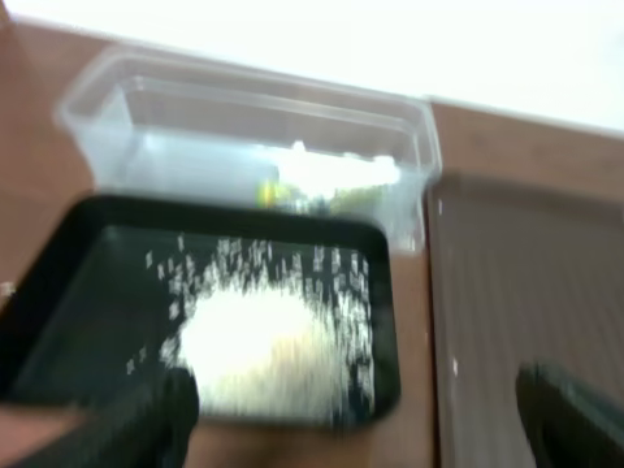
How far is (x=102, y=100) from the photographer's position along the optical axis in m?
0.410

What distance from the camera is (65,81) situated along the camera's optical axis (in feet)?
1.909

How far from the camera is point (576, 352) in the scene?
0.353 meters

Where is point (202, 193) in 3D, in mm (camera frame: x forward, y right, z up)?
(399, -100, 38)

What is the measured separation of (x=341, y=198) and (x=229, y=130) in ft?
0.572

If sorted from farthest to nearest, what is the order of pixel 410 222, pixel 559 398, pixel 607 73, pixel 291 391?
pixel 607 73
pixel 410 222
pixel 291 391
pixel 559 398

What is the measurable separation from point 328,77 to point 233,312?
44.3cm

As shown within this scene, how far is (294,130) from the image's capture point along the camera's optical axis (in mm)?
475

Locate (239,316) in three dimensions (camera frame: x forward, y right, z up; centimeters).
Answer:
(35.2, -5.8, -6.7)

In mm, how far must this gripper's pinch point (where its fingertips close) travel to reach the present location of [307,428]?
228

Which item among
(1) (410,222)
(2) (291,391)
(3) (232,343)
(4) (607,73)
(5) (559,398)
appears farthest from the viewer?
(4) (607,73)

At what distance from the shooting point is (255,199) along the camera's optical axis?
0.398 metres

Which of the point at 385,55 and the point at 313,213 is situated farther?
the point at 385,55

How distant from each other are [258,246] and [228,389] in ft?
0.457

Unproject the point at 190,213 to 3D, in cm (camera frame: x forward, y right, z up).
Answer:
(39.1, -10.8, 1.8)

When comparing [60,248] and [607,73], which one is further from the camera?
[607,73]

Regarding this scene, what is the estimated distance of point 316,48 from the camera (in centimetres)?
63.1

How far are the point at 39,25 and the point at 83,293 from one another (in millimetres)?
537

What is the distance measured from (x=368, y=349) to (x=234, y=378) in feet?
0.350

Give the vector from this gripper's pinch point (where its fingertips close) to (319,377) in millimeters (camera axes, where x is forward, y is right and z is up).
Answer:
(227, -3, -75)

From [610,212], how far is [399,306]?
0.324 m

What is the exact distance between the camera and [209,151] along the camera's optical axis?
35.0 cm

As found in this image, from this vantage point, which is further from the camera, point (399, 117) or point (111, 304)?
point (399, 117)

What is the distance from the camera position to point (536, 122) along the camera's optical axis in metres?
0.627

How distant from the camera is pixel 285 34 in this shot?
0.625m

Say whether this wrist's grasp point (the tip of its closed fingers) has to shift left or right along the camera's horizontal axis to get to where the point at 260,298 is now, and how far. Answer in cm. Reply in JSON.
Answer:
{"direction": "left", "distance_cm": 5.1}

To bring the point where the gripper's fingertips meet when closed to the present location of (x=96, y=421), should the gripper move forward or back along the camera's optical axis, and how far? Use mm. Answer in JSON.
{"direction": "back", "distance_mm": 24}
